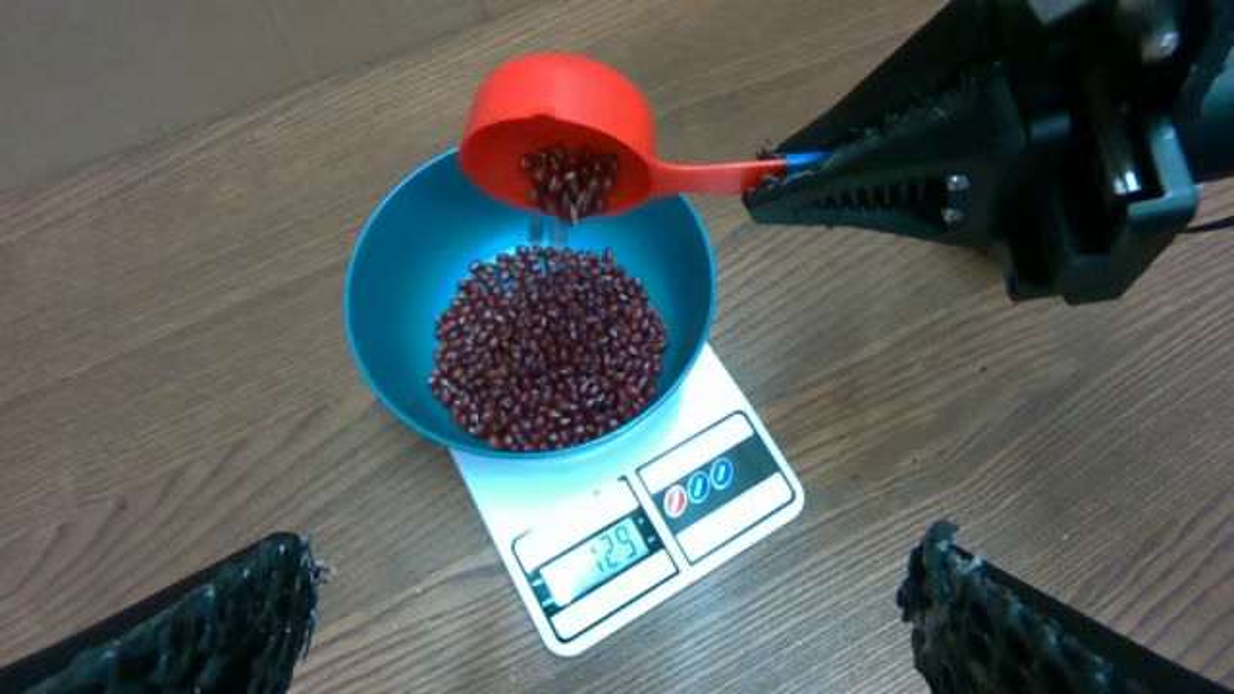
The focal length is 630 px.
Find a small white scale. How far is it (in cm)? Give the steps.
Position in the image: (619, 519)
Opposite edges: (503, 558), (764, 428)
Span in pixels = sqrt((764 - 503)^2 + (558 - 428)^2) = 292 px
Real span: about 15.1 cm
Distance = focal length * real span / span in pixels = 630 * 15.1 / 292 = 32.6 cm
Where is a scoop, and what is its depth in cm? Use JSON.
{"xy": [554, 99], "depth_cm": 17.7}
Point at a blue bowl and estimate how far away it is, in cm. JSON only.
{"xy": [438, 228], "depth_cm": 32.9}
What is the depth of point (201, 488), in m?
0.35
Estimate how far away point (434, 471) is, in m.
0.35
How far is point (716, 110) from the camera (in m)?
0.46
